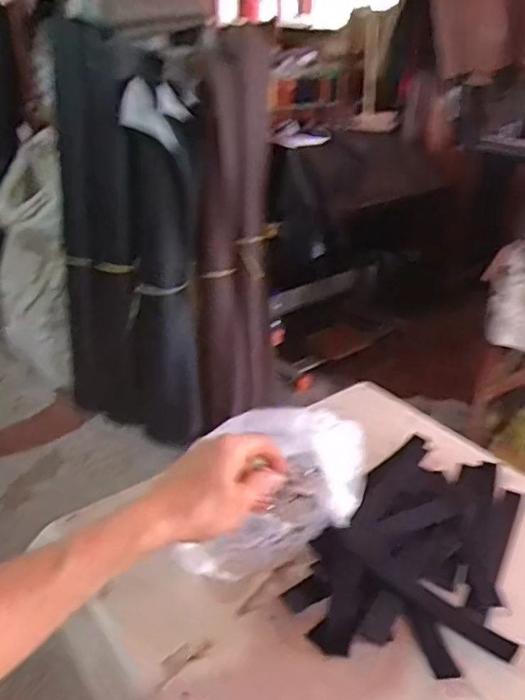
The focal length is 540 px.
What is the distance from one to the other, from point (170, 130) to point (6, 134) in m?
1.00

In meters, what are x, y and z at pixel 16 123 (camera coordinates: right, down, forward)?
(-0.989, -0.912, 2.164)

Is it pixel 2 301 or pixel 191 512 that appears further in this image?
pixel 2 301

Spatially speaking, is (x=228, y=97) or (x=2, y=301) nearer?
(x=228, y=97)

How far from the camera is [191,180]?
157.3cm

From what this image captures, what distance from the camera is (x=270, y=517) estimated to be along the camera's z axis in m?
0.56

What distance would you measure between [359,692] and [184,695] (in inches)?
5.44

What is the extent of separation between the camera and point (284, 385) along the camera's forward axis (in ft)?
6.78

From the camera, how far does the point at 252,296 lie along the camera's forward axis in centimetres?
179.9

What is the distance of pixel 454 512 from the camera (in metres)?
0.60

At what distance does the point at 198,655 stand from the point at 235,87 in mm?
1472

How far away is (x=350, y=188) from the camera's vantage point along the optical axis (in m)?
2.15

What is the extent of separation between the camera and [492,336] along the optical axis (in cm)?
154.0

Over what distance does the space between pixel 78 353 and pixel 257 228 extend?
2.450ft

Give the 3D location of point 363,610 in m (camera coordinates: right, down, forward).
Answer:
(0.090, 0.232, 0.481)

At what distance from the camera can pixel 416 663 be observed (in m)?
0.45

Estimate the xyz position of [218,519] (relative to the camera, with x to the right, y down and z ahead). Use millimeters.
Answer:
(-34, 132, 419)

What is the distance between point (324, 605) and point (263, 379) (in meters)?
1.44

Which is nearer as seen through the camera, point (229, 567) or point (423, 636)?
point (423, 636)

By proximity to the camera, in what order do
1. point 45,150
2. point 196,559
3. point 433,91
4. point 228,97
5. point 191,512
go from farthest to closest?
point 433,91
point 45,150
point 228,97
point 196,559
point 191,512

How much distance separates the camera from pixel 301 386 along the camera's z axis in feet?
7.13

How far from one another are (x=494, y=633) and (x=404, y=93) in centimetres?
242.9

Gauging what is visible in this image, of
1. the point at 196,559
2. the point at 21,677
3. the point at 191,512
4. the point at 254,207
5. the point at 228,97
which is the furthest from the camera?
the point at 254,207
